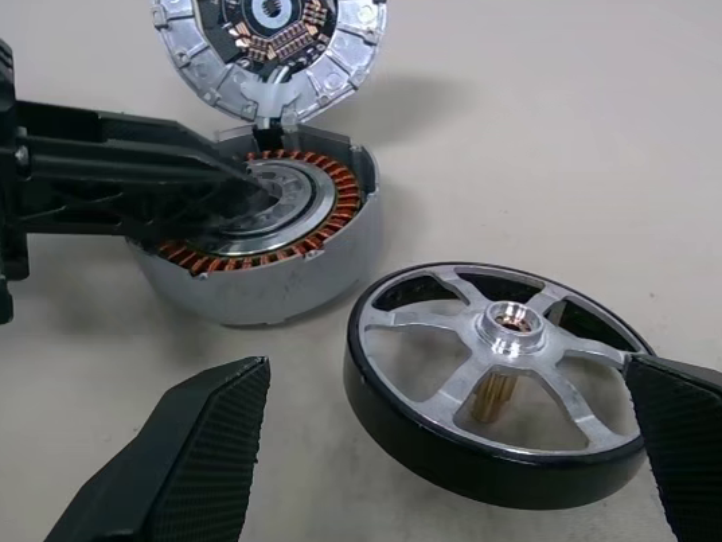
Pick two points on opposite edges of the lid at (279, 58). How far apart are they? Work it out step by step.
True size ~ 8.2 cm
Edges: (172, 58), (374, 58)
Size in pixels = 374 - 172 = 202 px
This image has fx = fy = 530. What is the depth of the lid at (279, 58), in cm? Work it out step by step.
Distance from the camera = focal length * true size / size in pixels = 530 * 8.2 / 202 = 21.5 cm
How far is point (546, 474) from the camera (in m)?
0.110
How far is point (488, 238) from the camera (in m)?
0.205
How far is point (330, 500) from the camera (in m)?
0.139
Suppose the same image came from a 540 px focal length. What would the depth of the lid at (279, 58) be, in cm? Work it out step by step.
Distance from the camera = focal length * true size / size in pixels = 540 * 8.2 / 202 = 21.9 cm
